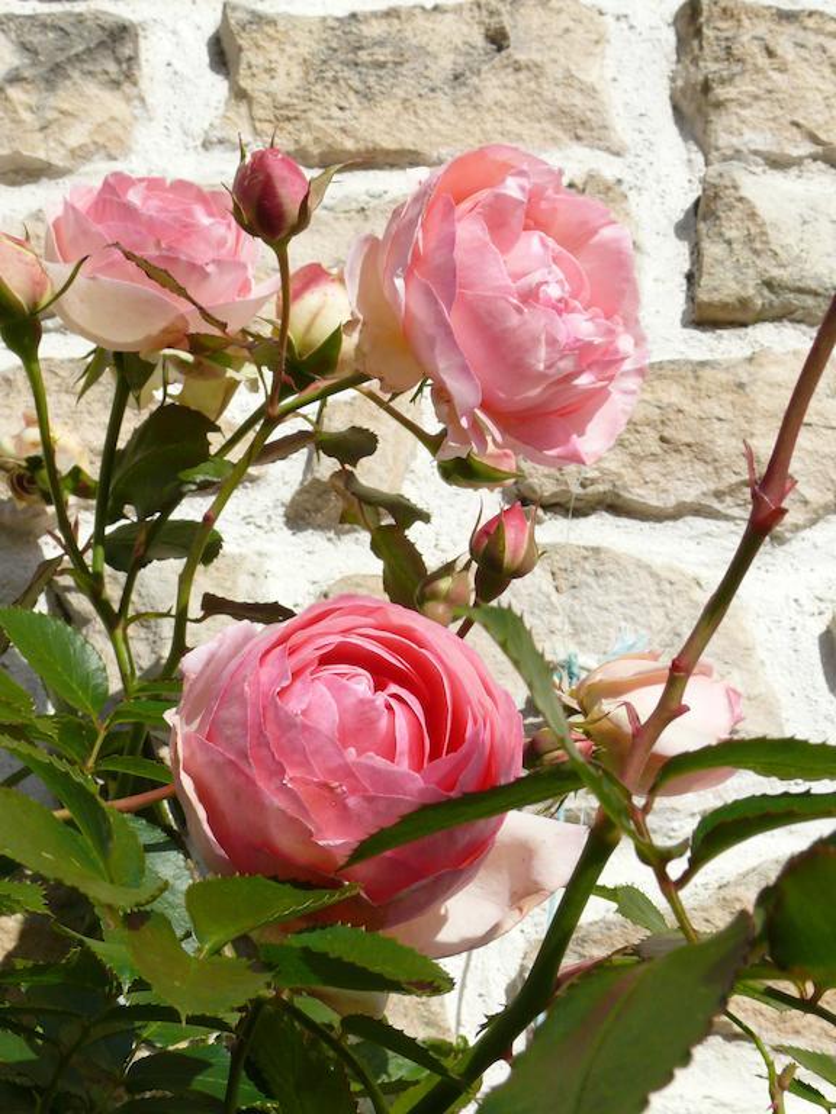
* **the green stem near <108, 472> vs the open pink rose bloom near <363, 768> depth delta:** 194 mm.
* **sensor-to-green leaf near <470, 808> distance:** 435 mm.
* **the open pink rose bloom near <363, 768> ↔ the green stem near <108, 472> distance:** 224 mm.
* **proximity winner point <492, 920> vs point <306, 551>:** Point <492, 920>.
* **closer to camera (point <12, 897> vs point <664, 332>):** Point <12, 897>.
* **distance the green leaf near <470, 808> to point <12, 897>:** 133 mm.
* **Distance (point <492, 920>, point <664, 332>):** 386 mm.
